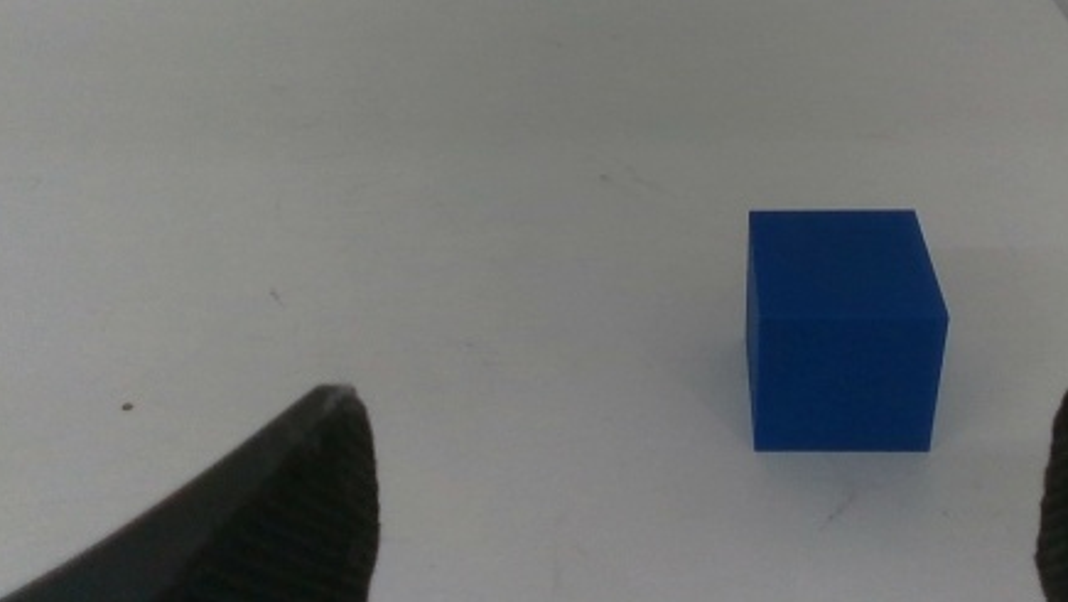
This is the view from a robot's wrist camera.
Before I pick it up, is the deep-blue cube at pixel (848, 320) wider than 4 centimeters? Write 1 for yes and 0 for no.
1
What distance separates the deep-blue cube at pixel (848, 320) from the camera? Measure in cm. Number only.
29.3
